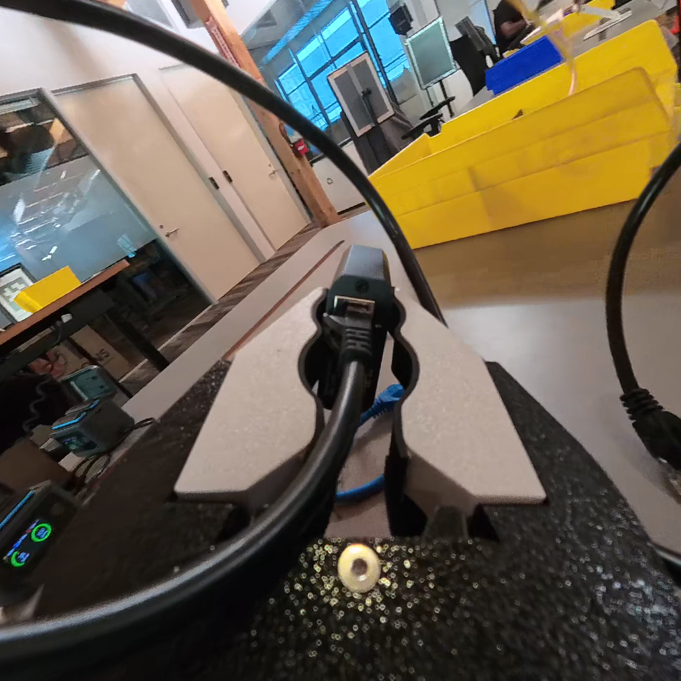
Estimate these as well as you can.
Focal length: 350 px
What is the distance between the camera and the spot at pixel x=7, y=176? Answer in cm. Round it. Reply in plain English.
The photo places the spot at pixel x=7, y=176 at a depth of 303 centimetres.
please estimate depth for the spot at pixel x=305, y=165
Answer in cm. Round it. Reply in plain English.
Measured from the camera, the spot at pixel x=305, y=165 is 359 centimetres away.
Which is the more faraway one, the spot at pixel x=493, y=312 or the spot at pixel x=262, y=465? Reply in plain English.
Measured from the camera, the farther of the spot at pixel x=493, y=312 and the spot at pixel x=262, y=465 is the spot at pixel x=493, y=312.
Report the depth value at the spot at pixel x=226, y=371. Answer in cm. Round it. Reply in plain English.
The spot at pixel x=226, y=371 has a depth from the camera of 9 centimetres.
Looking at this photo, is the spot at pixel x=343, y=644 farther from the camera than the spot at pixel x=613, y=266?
no
